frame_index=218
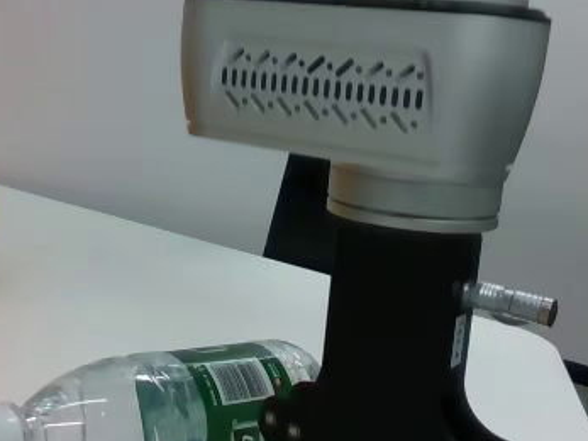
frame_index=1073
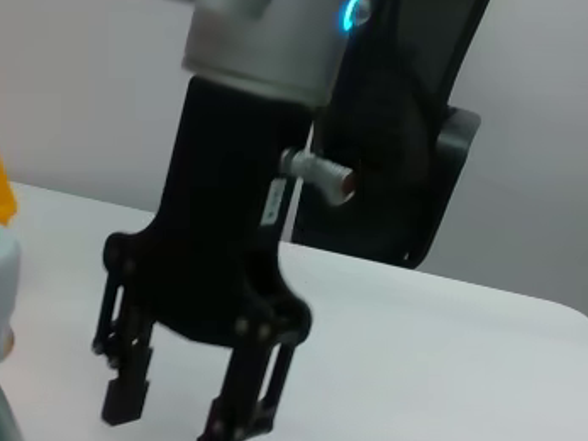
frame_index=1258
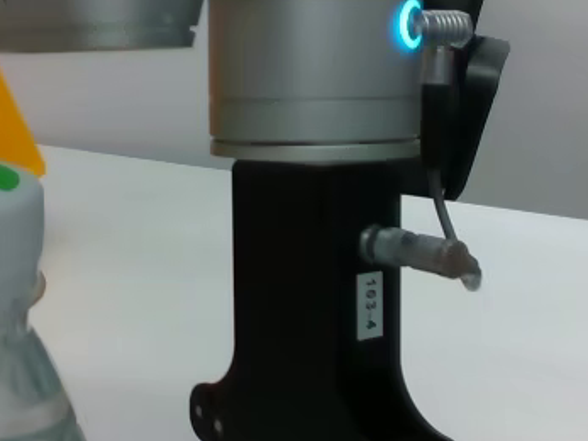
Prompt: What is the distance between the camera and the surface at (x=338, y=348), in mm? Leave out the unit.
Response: 230

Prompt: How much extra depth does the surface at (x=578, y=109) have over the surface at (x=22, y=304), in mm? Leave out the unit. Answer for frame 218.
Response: 1784

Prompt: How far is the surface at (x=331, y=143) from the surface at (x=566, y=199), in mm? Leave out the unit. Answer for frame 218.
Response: 2253

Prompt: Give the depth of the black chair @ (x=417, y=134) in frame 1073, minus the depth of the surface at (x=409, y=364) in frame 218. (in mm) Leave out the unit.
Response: 1750

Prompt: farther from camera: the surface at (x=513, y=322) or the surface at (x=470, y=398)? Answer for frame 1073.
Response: surface at (x=513, y=322)

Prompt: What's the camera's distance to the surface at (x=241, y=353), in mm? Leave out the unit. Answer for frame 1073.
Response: 351

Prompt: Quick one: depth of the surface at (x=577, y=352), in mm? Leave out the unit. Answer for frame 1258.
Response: 575

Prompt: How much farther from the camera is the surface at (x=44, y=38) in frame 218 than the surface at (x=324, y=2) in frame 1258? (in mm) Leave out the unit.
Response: 597

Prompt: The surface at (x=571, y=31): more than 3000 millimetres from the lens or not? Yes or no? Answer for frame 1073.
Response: no

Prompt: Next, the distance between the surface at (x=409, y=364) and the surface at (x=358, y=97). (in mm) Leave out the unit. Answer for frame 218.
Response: 82

